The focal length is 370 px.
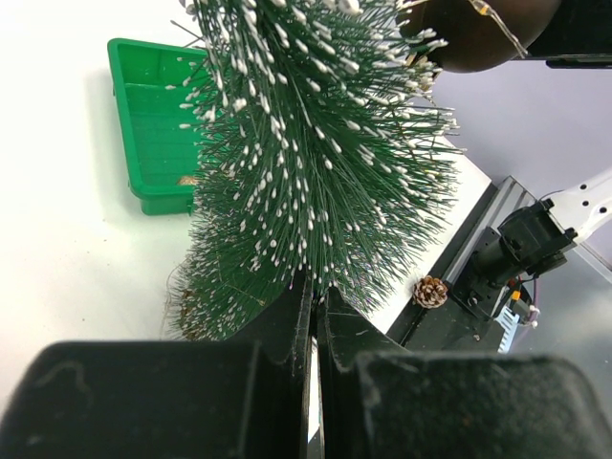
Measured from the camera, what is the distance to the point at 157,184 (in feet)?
1.467

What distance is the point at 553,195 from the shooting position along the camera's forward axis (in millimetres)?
483

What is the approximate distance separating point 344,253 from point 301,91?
5.6 cm

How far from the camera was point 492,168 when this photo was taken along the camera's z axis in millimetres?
827

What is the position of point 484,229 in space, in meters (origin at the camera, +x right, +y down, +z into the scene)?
(0.307, 0.000, 0.659)

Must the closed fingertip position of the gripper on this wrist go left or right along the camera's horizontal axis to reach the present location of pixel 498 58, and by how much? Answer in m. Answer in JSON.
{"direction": "right", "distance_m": 0.056}

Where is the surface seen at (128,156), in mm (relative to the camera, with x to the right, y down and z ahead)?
(-189, -76, 384)

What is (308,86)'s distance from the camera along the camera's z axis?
0.349 feet

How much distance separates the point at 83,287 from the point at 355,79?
35.3 cm

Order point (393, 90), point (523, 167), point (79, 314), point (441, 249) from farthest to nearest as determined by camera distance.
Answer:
point (523, 167) > point (441, 249) > point (79, 314) > point (393, 90)

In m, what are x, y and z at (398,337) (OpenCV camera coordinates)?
(0.112, 0.137, 0.478)

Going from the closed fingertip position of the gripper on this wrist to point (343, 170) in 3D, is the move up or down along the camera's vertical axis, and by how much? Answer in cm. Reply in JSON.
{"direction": "up", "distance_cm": 3.8}

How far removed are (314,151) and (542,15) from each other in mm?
74

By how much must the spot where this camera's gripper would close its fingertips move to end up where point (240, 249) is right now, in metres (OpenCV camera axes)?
(-0.029, -0.012, 0.001)

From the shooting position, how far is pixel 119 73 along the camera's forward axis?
1.443ft

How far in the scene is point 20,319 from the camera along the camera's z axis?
12.67 inches

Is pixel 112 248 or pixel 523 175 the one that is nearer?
pixel 112 248

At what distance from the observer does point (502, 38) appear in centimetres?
10.6

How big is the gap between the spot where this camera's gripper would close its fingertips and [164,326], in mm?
273

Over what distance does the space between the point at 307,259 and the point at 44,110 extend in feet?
1.522

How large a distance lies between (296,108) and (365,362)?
0.089m

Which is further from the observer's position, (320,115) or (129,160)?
(129,160)

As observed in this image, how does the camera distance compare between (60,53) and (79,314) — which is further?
(60,53)

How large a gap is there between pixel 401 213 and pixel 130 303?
1.067ft

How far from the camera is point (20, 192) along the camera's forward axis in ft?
1.238

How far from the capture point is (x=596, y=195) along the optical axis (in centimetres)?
45.1

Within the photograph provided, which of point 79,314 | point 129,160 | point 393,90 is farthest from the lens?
point 129,160
